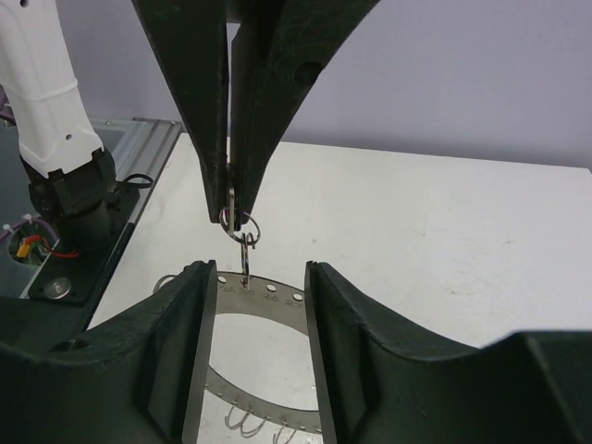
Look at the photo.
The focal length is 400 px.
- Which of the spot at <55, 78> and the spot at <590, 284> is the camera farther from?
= spot at <590, 284>
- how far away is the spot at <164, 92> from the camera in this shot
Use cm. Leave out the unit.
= 67.3
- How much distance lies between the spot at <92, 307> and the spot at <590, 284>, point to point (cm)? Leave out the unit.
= 61.4
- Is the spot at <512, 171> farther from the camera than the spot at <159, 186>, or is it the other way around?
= spot at <512, 171>
